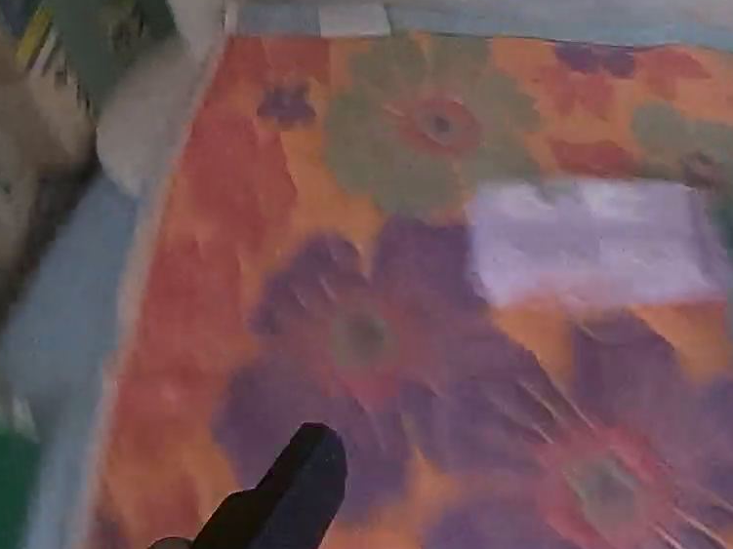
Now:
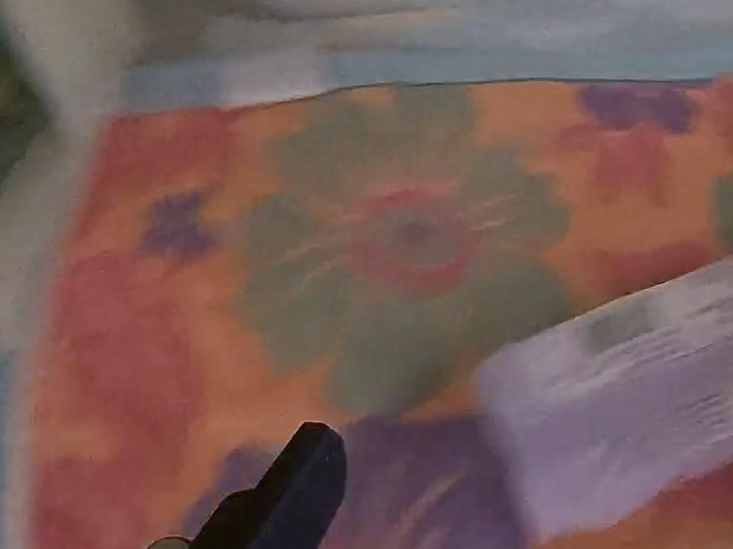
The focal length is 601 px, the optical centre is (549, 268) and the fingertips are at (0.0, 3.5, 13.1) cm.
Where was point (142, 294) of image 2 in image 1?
[255, 142]
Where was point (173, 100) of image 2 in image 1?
[277, 29]
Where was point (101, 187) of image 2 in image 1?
[221, 80]
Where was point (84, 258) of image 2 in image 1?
[212, 120]
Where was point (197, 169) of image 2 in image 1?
[297, 73]
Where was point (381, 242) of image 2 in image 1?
[418, 125]
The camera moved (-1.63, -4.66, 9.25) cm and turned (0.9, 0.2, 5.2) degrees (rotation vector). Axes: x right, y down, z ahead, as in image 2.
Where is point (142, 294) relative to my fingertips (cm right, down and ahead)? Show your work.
Same point in image 1: (255, 142)
Lens distortion: too large to triangulate
Depth by eye ≈ 14.4 cm
Right of the camera ≈ -11.7 cm
Down from the camera ≈ 0.7 cm
Offset = (right, down, depth) - fingertips = (-11.7, 0.7, 14.4) - (0.0, 3.5, 13.1) = (-11.7, -2.8, 1.3) cm
Would the fingertips close on that exact spot? no
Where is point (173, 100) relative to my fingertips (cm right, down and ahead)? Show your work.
Same point in image 1: (277, 29)
Lens distortion: too large to triangulate
Depth by eye ≈ 17.8 cm
Right of the camera ≈ -13.4 cm
Down from the camera ≈ -6.0 cm
Offset = (right, down, depth) - fingertips = (-13.4, -6.0, 17.8) - (0.0, 3.5, 13.1) = (-13.4, -9.5, 4.7) cm
Would the fingertips close on that exact spot? no
